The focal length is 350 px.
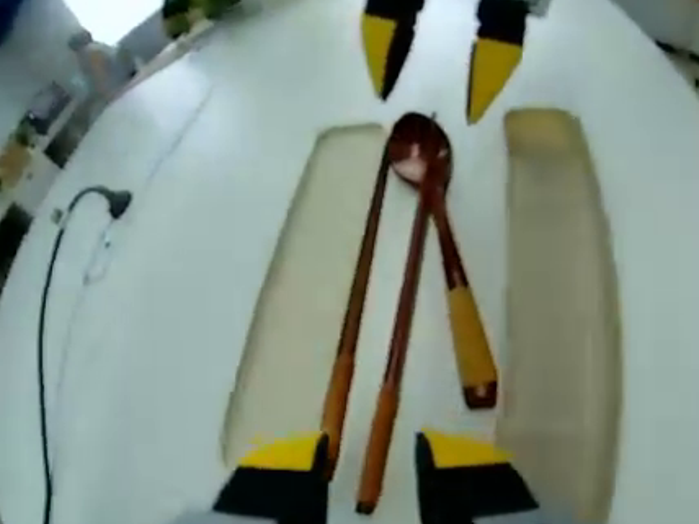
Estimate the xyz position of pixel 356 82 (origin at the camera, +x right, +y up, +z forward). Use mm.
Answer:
(4, 168, 287)

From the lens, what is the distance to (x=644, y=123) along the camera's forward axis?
0.168 meters

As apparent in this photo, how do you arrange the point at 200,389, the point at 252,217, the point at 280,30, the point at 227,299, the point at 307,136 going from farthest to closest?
the point at 280,30 > the point at 307,136 > the point at 252,217 > the point at 227,299 > the point at 200,389

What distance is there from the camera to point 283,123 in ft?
0.942

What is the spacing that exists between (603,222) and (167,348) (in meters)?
0.277

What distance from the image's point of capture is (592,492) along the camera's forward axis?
0.293ft

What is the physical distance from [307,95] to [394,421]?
29.0 cm

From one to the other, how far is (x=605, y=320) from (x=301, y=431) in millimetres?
153

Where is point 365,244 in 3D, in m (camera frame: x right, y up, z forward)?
(0.008, 0.010, 0.187)

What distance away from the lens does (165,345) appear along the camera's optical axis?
0.666 feet

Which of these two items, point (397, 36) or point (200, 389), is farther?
point (200, 389)

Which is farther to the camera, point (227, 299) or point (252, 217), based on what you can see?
point (252, 217)

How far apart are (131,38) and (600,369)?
11.397 feet

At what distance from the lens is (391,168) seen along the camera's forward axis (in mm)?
210

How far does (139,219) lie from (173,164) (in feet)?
0.240

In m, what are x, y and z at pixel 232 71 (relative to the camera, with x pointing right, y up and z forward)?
(-0.177, 0.285, 0.430)

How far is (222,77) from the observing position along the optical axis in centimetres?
42.9

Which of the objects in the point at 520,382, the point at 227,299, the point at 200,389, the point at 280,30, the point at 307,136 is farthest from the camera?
the point at 280,30

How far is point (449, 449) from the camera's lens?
0.087m

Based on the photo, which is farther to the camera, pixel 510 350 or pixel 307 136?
pixel 307 136

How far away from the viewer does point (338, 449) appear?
0.447 feet

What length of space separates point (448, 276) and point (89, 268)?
1.213 ft

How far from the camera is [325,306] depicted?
177 millimetres
